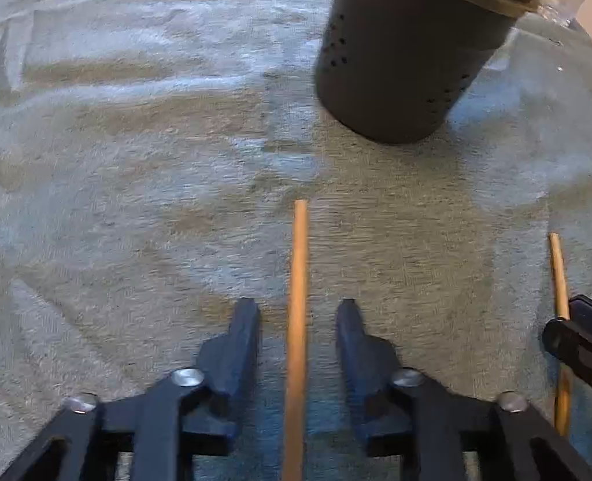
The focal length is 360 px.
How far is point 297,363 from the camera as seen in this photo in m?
0.123

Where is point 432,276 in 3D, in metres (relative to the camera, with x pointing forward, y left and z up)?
(0.144, -0.058, -0.016)

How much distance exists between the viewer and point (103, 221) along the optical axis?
0.442 feet

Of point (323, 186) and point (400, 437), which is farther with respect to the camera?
point (323, 186)

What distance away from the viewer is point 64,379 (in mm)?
110

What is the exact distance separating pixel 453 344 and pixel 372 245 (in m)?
0.055

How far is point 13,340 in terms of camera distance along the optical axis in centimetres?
11.1

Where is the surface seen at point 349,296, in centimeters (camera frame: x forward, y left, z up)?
(13.7, -2.1, -2.2)

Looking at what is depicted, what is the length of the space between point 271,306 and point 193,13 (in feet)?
0.618

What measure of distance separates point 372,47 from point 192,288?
0.116 metres

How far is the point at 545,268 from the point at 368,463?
0.425 feet

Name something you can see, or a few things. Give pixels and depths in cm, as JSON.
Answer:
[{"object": "dark holder", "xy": [417, 47], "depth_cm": 11.0}]

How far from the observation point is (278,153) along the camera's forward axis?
0.512ft

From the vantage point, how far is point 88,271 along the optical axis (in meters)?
0.127

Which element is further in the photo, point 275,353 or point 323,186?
point 323,186

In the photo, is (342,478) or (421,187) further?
(421,187)

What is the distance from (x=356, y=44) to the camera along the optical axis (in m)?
0.125

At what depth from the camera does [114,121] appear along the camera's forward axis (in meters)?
0.152
